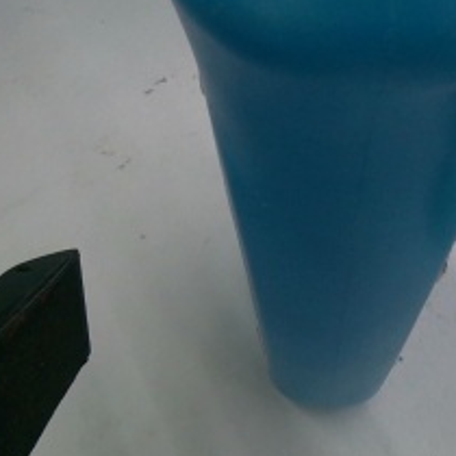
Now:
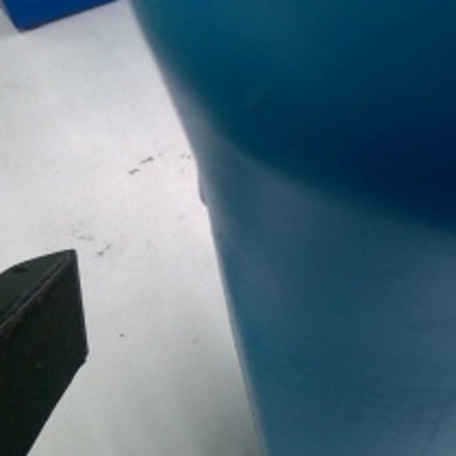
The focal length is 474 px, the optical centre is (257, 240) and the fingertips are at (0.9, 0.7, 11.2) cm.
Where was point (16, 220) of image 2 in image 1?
[44, 137]
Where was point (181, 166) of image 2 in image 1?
[192, 86]
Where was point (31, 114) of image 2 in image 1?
[49, 37]
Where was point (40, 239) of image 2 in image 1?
[67, 155]
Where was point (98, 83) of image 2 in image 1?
[111, 5]
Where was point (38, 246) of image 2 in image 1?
[65, 162]
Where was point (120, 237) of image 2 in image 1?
[138, 152]
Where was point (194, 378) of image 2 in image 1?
[205, 272]
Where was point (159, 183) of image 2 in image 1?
[172, 103]
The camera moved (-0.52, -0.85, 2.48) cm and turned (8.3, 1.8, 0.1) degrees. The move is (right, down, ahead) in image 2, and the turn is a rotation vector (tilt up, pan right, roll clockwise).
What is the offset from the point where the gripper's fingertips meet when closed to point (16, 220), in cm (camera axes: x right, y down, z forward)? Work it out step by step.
In image 1: (44, 137)
Lens distortion: small
Corrected for the turn = (44, 137) rotated by (-8.3, -1.8, -0.1) degrees = (30, 207)
Parallax in x = 30 - 16 = 14 px
Pixels from centre = 30 - 257 = -227 px
Depth = (focal length * move right - pixels from centre * move ahead) / parallax = (474 * (-0.52) - (-227) * 2.48) / 14 = (-246.48 - (-562.96)) / 14 = 316.48 / 14 = 22.6 cm
Right of the camera = (x - centre x) * depth / focal length = (16 - 257) * 22.6 / 474 = -11.5 cm
Down from the camera = (y - centre y) * depth / focal length = (220 - 240) * 22.6 / 474 = -1.0 cm
Offset = (right, down, depth) - fingertips = (-11.5, -1.0, 22.6) - (0.9, 0.7, 11.2) = (-12.4, -1.7, 11.4) cm
If I closed now, would that point be between the fingertips? no
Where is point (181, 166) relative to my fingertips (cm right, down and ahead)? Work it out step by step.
In image 1: (192, 86)
Lens distortion: small
Corrected for the turn = (192, 86) rotated by (-8.3, -1.8, -0.1) degrees = (179, 159)
Parallax in y = 159 - 166 = -7 px, too small to triangulate
Depth: about 24.6 cm
Right of the camera = (x - centre x) * depth / focal length = (181 - 257) * 24.6 / 474 = -3.9 cm
Down from the camera = (y - centre y) * depth / focal length = (166 - 240) * 24.6 / 474 = -3.8 cm
Offset = (right, down, depth) - fingertips = (-3.9, -3.8, 24.6) - (0.9, 0.7, 11.2) = (-4.8, -4.5, 13.4) cm
If I closed now, would that point be between the fingertips? no
